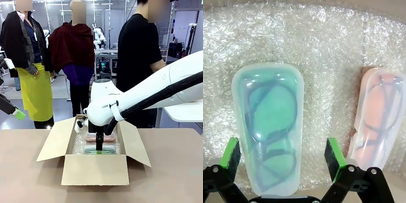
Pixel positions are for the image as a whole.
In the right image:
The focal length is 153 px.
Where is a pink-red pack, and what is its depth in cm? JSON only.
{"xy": [380, 116], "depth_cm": 14.6}
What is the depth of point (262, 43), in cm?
13.5
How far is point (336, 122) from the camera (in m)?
0.170
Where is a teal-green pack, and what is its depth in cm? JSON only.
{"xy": [269, 127], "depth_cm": 14.5}
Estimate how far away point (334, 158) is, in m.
0.110
